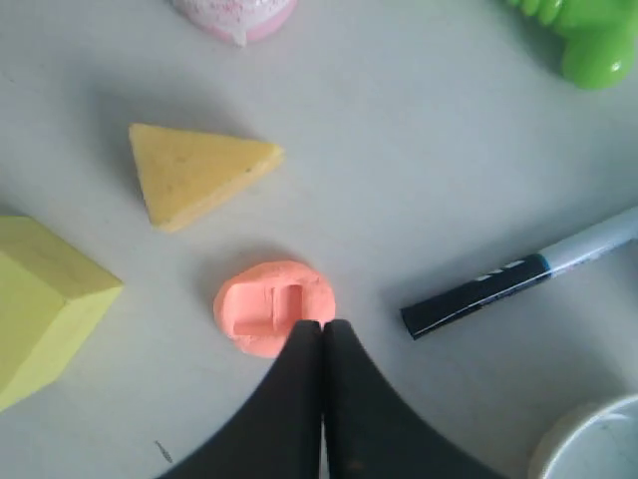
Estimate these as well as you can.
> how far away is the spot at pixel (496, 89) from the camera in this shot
approximately 26.7 centimeters
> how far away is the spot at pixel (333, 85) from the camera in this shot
approximately 26.6 centimeters
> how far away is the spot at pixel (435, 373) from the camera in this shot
approximately 26.3 centimeters
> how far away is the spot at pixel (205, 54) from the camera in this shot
approximately 26.5 centimeters
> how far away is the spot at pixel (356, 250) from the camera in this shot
approximately 26.4 centimeters
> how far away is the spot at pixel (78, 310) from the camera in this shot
approximately 22.2 centimeters
